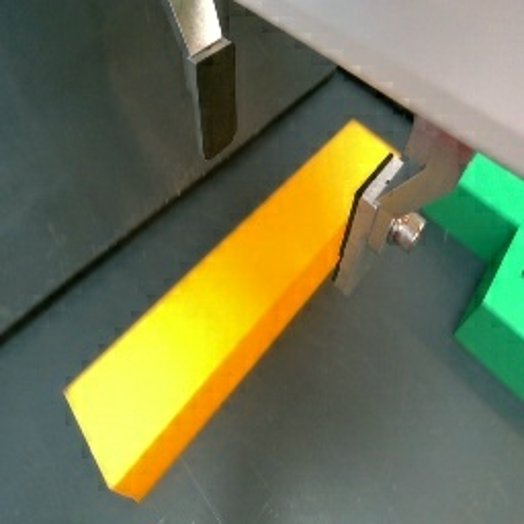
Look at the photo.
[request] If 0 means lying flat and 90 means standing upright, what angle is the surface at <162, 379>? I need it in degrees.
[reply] 1°.
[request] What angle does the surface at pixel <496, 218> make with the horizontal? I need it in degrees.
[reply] 86°.
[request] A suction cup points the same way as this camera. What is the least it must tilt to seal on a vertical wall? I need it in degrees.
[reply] 54°.
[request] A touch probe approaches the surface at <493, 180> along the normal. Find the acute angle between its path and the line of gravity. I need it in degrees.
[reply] 1°.
